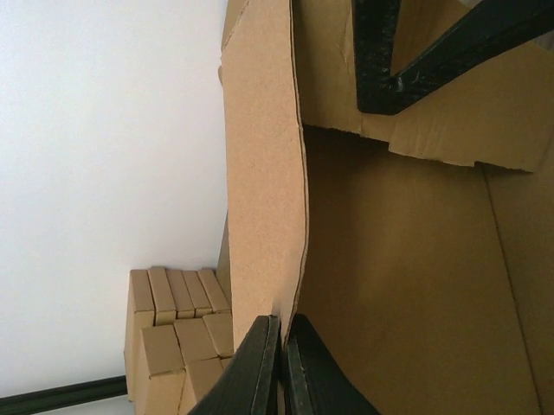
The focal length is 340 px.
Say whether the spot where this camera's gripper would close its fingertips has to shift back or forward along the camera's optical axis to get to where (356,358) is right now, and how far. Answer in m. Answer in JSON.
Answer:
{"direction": "forward", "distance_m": 0.059}

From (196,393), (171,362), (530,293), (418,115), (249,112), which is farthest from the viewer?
(171,362)

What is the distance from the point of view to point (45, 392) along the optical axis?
2.221 ft

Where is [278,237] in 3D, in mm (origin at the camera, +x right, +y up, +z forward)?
(-1, -8, 99)

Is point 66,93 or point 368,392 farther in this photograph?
point 66,93

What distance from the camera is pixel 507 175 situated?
20.8 centimetres

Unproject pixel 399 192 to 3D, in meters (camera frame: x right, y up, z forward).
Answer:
(0.064, 0.010, 0.182)

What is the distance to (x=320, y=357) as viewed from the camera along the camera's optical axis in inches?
2.60

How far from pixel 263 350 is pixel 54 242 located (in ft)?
2.108

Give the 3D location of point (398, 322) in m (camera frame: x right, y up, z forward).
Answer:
(0.058, -0.056, 0.167)

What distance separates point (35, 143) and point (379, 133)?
1.854 feet

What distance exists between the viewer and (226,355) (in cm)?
52.7

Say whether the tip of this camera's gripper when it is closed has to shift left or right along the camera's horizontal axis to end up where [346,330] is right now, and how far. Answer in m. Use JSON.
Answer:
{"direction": "right", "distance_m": 0.029}

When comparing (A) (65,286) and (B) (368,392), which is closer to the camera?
(B) (368,392)

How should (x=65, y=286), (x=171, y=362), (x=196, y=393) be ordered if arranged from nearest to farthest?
(x=196, y=393) < (x=171, y=362) < (x=65, y=286)

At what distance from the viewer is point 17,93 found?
48.3cm

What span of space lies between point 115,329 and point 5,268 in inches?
9.25

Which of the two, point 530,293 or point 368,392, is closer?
point 368,392

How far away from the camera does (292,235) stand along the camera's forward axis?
90 mm

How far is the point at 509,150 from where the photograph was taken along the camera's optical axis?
0.184 m

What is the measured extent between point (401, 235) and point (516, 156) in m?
0.082

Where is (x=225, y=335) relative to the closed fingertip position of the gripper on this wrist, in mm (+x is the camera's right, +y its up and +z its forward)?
(-93, -174, 471)

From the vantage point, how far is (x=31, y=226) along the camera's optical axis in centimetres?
55.6

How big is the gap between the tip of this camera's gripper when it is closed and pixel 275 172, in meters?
0.047

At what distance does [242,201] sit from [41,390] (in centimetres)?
81.0

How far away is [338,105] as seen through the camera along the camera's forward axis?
4.78 inches

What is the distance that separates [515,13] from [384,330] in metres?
0.133
